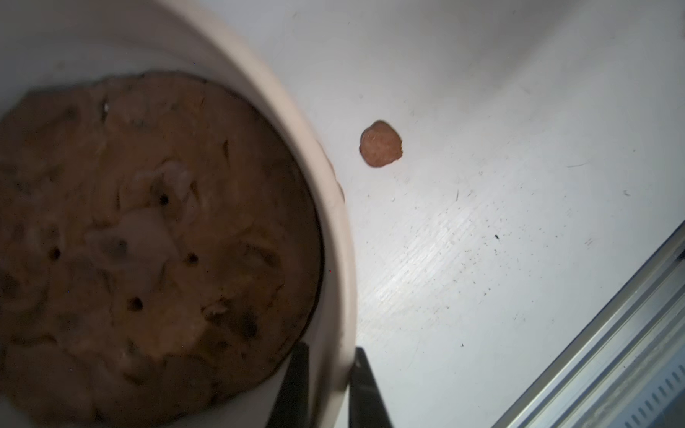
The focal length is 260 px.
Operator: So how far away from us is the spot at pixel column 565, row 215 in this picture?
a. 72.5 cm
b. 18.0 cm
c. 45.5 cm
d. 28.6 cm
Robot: d.
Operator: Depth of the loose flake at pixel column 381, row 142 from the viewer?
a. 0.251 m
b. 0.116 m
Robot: a.
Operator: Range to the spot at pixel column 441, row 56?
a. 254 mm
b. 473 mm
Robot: a.
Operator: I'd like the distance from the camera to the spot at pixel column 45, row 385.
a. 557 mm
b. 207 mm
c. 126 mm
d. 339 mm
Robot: c.
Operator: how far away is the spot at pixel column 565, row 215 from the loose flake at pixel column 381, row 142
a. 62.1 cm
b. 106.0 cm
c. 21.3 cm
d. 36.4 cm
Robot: c.
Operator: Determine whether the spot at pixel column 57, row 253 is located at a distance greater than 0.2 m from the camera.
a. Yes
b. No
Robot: b.
